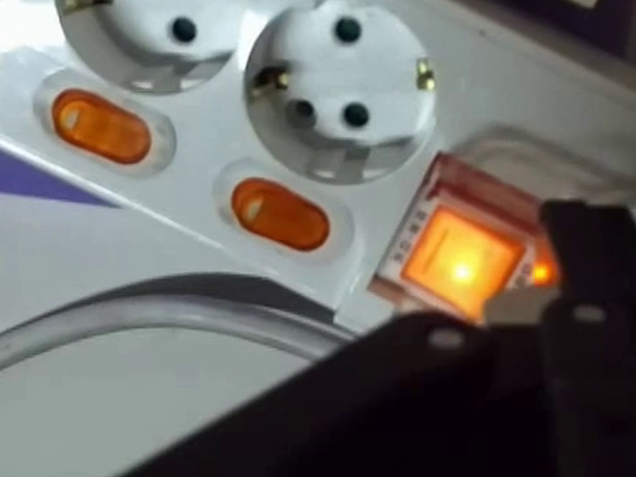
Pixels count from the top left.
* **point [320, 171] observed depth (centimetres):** 21.8
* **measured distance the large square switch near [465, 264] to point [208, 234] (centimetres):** 5.6
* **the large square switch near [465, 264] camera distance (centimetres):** 21.6
